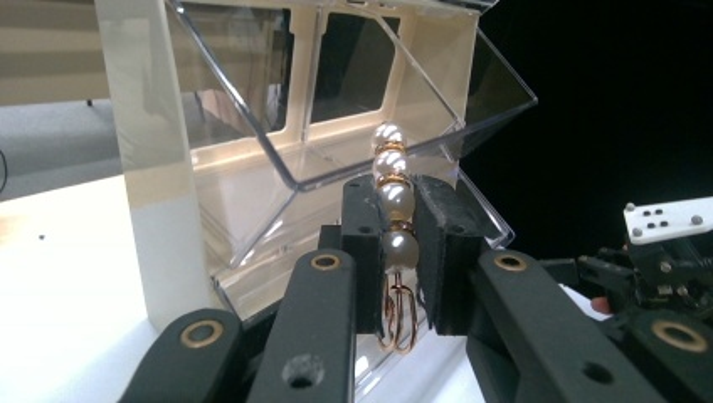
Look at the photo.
Give me the direct distance from pixel x=73, y=197 to pixel x=328, y=160. I need it in m. Digits only.
0.32

At what distance from the camera does pixel x=44, y=36 appear in m? Digits only.
1.15

How far from the camera would you say pixel x=88, y=198 is in m? Digits only.
0.41

